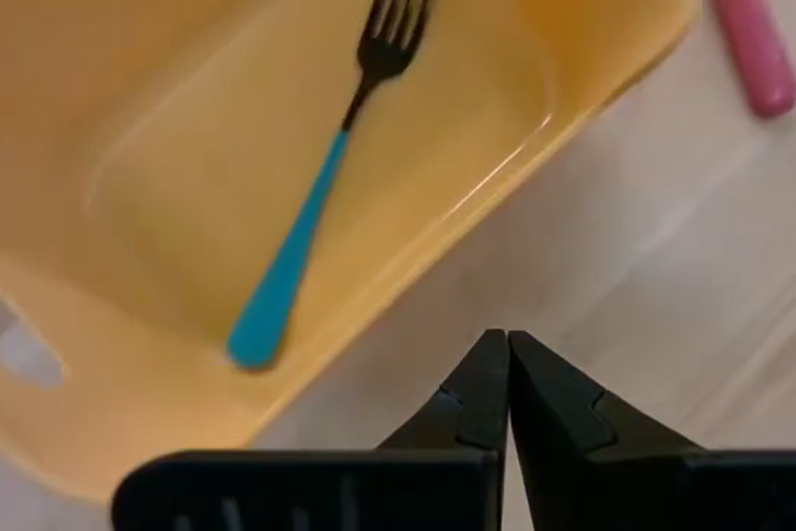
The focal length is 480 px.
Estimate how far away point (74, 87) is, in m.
0.160
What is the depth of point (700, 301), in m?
0.189
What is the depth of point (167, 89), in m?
0.181
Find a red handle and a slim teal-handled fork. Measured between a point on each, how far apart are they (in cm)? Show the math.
Red handle: pixel (751, 30), depth ≈ 19.0 cm
Slim teal-handled fork: pixel (394, 30), depth ≈ 18.8 cm
Difference across the image ≈ 14.3 cm
Depth difference = 19.0 - 18.8 = 0.2 cm
Total distance = √(difference across the image² + depth difference²) = √(14.3² + 0.2²) = 14.3 cm
